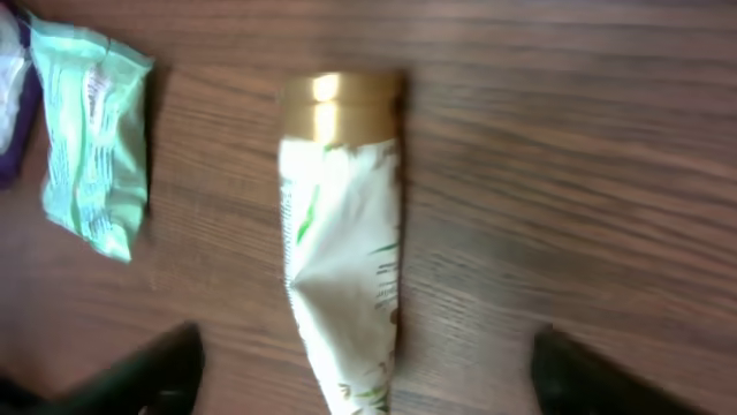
Measured against the tube at pixel x=343, y=254, the teal packet at pixel x=93, y=137 falls to the left in the image.
The teal packet at pixel x=93, y=137 is the target; the vertical direction the tube at pixel x=343, y=254 needs to travel in the image is up.
